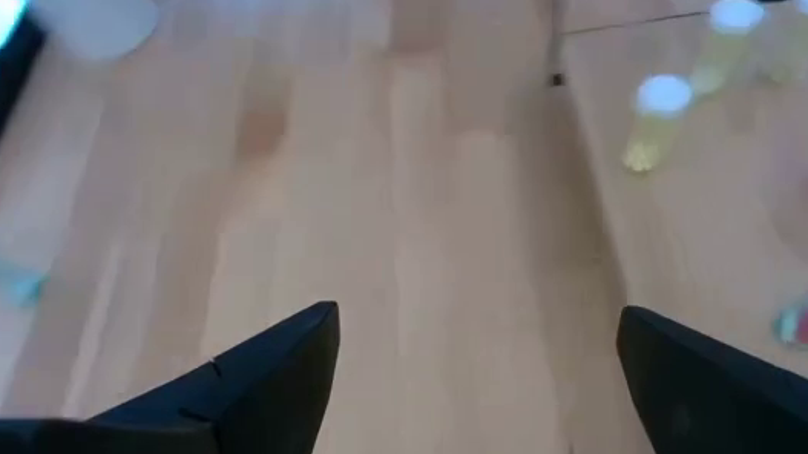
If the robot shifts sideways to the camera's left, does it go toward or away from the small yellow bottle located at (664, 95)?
away from

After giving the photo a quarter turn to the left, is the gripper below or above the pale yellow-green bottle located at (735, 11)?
below

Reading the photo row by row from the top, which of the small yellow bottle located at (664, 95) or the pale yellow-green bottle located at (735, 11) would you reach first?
the pale yellow-green bottle

